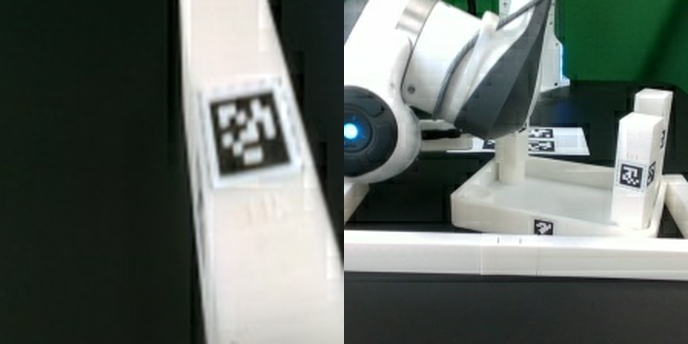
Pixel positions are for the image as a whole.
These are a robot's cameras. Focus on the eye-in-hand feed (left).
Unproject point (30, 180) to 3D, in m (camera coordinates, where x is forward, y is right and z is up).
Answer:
(0.171, -0.052, -0.002)

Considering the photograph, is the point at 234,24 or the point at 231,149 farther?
the point at 234,24

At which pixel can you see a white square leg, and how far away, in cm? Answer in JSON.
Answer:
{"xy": [265, 231], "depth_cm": 10.9}

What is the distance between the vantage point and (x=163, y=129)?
0.180 metres

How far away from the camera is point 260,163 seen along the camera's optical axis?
12.1 centimetres

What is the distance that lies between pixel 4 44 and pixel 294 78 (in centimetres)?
13.2

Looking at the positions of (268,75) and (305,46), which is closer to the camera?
(268,75)

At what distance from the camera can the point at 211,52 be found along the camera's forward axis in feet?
0.476

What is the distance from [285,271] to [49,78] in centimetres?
13.1

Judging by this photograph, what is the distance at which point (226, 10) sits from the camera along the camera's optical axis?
15.6 centimetres

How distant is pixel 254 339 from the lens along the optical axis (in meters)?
0.096

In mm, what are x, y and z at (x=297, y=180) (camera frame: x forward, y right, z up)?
(116, 33, -1)

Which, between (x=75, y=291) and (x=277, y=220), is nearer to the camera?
(x=277, y=220)

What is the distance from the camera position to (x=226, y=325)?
0.323 feet

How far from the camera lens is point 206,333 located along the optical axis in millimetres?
134

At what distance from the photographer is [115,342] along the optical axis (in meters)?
0.136

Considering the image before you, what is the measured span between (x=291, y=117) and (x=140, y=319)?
0.187 feet

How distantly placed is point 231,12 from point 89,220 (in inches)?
2.52
